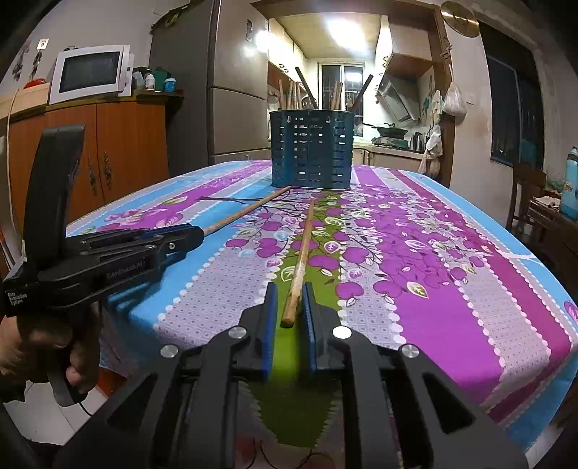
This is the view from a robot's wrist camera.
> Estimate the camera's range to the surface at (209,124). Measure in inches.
Roughly 35.8 inches.
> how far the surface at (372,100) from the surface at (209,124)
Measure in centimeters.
They're about 313.9 centimeters apart.
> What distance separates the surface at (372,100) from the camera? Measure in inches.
The surface at (372,100) sits about 114.5 inches away.
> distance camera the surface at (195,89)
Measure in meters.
Roughly 0.857 meters from the viewpoint.
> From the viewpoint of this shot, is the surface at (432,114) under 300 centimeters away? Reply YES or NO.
YES
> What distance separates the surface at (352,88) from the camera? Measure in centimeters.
It's 298.1 centimeters away.
